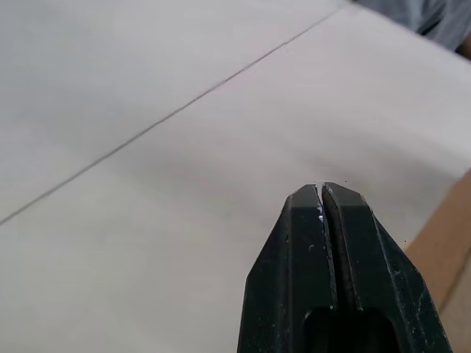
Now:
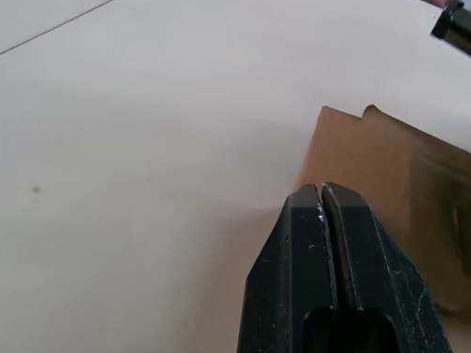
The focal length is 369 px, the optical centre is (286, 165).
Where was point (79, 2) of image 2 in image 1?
[244, 57]
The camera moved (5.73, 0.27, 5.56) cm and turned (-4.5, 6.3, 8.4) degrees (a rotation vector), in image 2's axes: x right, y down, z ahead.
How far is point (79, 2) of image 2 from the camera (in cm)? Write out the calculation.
Same point in image 1: (244, 57)
Lens distortion: small
Corrected for the turn = (244, 57) rotated by (4.5, -6.3, -8.4) degrees = (182, 33)
Disparity in x = 182 - 79 = 103 px
Pixels from centre = 182 - 286 = -104 px
Depth = (focal length · move right - pixels from centre · move ahead) / disparity = (369 · 5.73 - (-104) · 5.56) / 103 = (2114.37 - (-578.24)) / 103 = 2692.61 / 103 = 26.1 cm
